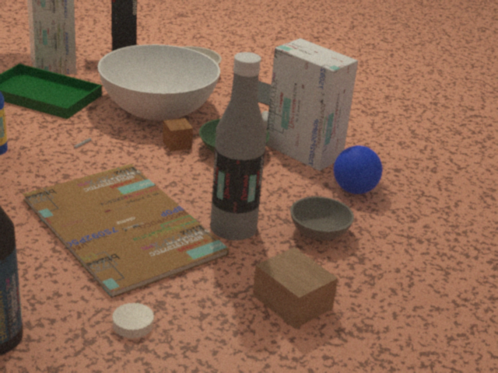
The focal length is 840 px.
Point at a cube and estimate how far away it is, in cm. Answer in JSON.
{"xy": [177, 134], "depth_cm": 120.7}
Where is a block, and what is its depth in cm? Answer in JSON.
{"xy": [294, 287], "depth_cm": 89.6}
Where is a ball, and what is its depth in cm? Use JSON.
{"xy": [358, 169], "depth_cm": 111.2}
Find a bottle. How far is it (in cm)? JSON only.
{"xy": [239, 155], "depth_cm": 97.5}
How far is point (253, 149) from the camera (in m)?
0.975
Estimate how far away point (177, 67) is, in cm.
137.9
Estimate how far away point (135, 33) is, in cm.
141.4
